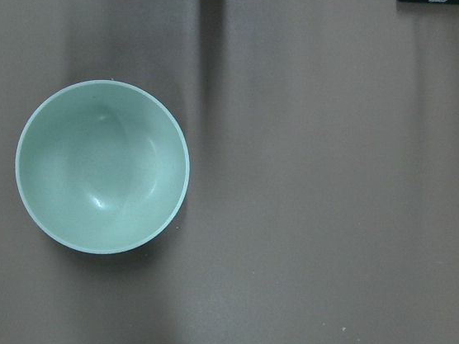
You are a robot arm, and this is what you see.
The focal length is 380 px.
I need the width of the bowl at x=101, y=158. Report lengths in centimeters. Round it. 13
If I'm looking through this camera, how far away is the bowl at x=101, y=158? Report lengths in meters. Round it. 0.35
